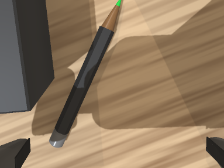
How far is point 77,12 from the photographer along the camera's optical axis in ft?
0.41

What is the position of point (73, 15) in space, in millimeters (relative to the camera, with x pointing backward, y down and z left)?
(-125, -40, 22)

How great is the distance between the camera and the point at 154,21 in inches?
5.16

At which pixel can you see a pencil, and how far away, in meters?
[85,78], 0.125 meters

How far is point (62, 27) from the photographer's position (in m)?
0.13

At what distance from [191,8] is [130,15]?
0.04 metres

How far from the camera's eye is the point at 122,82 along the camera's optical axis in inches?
5.39

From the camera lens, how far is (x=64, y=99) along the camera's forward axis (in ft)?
0.44

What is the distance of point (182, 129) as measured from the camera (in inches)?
5.82

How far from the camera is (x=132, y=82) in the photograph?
0.452ft

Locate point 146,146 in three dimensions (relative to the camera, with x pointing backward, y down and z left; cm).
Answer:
(-14.8, 3.9, -2.1)

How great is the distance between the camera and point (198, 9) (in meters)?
0.13

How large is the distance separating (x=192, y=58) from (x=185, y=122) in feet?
0.13

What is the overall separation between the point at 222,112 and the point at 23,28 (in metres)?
0.13
